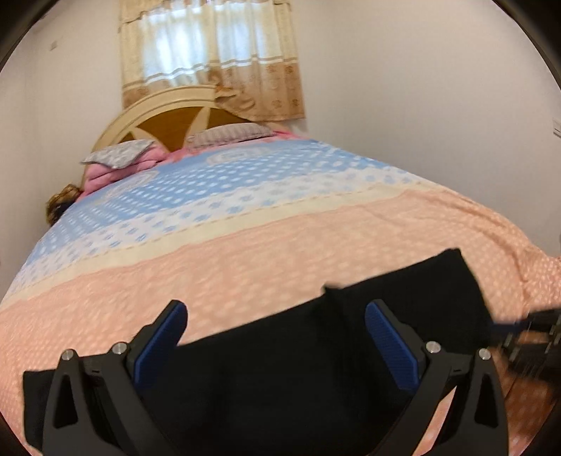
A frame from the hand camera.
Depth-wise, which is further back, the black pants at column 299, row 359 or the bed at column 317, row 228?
That would be the bed.
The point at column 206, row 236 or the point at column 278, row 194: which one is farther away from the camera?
The point at column 278, row 194, I'd say.
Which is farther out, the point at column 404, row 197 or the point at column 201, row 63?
The point at column 201, row 63 is further away.
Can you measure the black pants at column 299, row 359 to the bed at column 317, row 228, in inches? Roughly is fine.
Approximately 9 inches.
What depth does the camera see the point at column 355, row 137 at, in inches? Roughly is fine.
Close to 71 inches.
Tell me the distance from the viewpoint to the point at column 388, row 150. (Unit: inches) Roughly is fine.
Looks like 59 inches.
